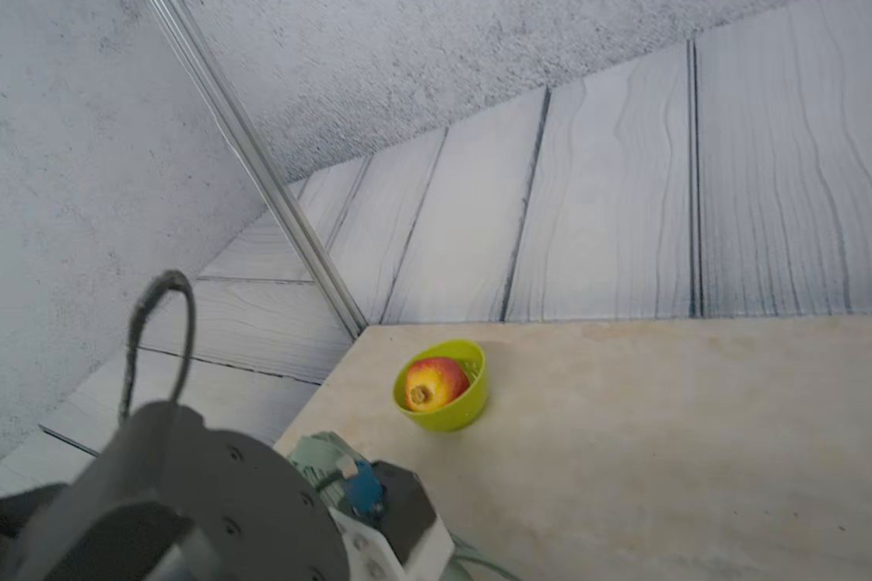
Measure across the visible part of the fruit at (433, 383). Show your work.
Real span ≈ 6.2 cm
Opposite edges: (405, 390), (466, 376)
Apparent span = √((466 − 405)² + (390 − 376)²) = 63 px
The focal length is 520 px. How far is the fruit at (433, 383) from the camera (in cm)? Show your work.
Depth = focal length × real span ÷ apparent span = 520 × 6.2 ÷ 63 = 51.2 cm
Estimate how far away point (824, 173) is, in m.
0.403
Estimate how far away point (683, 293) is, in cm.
51.4
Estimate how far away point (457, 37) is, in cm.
51.9
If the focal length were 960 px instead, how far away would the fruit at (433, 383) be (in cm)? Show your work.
Depth = focal length × real span ÷ apparent span = 960 × 6.2 ÷ 63 = 94.5 cm
